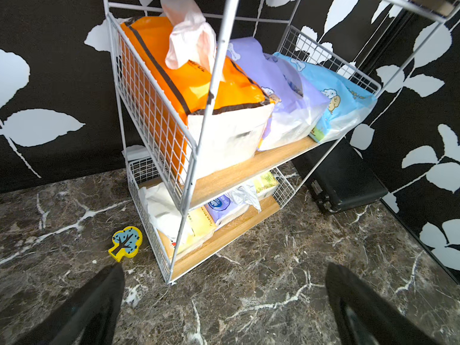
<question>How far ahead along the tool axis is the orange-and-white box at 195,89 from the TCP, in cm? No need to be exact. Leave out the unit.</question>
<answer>9</answer>
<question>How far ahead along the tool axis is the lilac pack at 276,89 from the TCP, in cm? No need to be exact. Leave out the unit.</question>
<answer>16</answer>
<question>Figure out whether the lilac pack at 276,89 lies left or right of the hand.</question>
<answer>right</answer>
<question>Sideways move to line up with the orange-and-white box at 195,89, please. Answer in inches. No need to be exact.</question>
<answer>1 left</answer>
